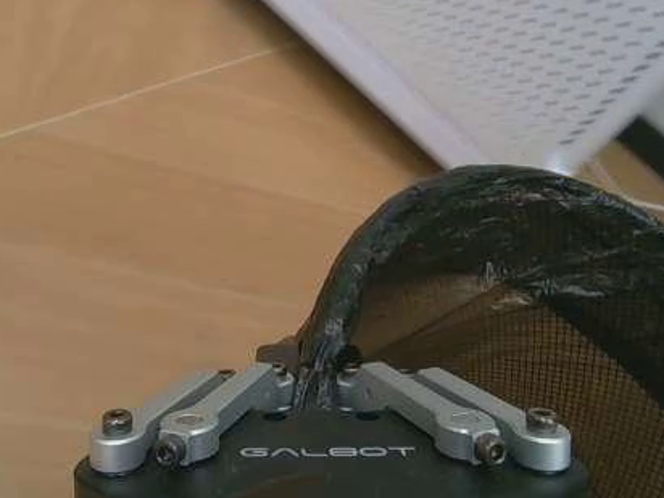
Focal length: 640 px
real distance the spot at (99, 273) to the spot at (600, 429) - 40.2 cm.
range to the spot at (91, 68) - 66.7 cm.
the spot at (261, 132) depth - 72.6 cm.
